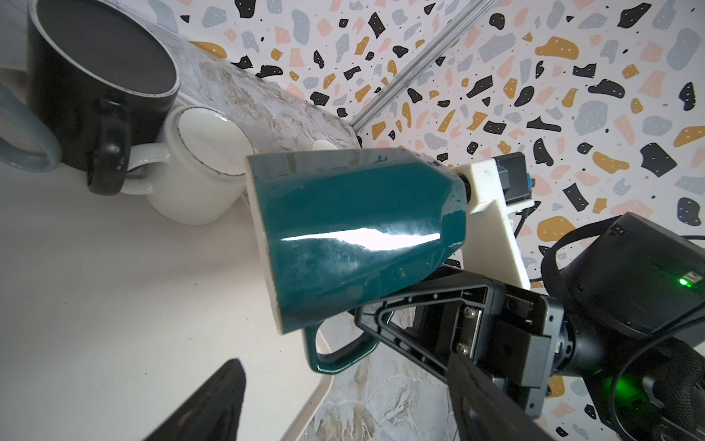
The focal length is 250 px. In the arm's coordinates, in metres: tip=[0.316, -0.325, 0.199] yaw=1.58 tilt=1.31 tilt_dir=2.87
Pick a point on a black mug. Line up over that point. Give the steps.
Black mug: at (100, 76)
Where the gripper would land: (180, 415)
Error right in the image ≈ -0.144 m
Error up in the image ≈ 0.147 m
Image right, in the arm's axes = (cos(yaw), sin(yaw)) = (cos(1.58), sin(1.58)) = (-0.009, 1.000)
Image up, in the arm's axes = (-sin(yaw), cos(yaw)) = (-1.000, -0.009)
Move = error right × image right + error up × image up = -0.144 × (-0.009, 1.000) + 0.147 × (-1.000, -0.009) = (-0.146, -0.145) m
Goal = tip + move = (0.316, -0.325) + (-0.146, -0.145) = (0.170, -0.470) m
Length of the move = √((-0.146)² + (-0.145)²) = 0.206 m
Lined up before the move (within 0.02 m)? 0.206 ≥ 0.02, so no
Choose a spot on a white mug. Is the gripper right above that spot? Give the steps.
White mug: at (199, 182)
Where the gripper would land: (180, 415)
Error right in the image ≈ -0.069 m, ignoring height (the point only appears right of the landing spot because of the viewpoint)
Error up in the image ≈ 0.138 m
Image right, in the arm's axes = (cos(yaw), sin(yaw)) = (cos(1.58), sin(1.58)) = (-0.009, 1.000)
Image up, in the arm's axes = (-sin(yaw), cos(yaw)) = (-1.000, -0.009)
Move = error right × image right + error up × image up = -0.069 × (-0.009, 1.000) + 0.138 × (-1.000, -0.009) = (-0.137, -0.070) m
Goal = tip + move = (0.316, -0.325) + (-0.137, -0.070) = (0.179, -0.395) m
Length of the move = √((-0.137)² + (-0.070)²) = 0.154 m
Lined up (within 0.02 m)? 0.154 ≥ 0.02, so no
